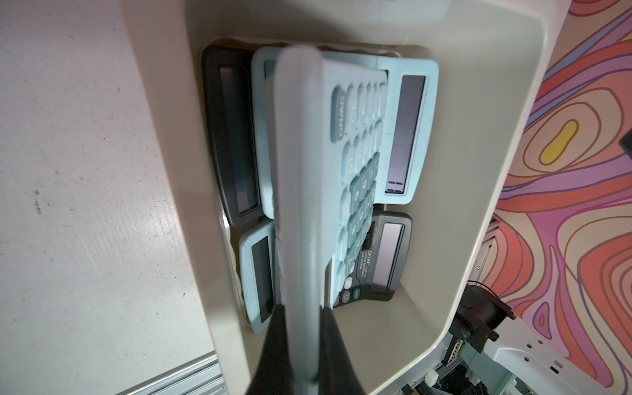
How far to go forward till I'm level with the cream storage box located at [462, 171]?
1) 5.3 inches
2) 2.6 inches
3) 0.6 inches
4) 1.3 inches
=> 1)
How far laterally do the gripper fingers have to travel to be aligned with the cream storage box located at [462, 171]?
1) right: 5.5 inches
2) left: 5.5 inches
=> 1)
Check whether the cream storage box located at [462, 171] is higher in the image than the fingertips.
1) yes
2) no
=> 1)
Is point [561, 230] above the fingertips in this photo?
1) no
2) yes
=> 2)
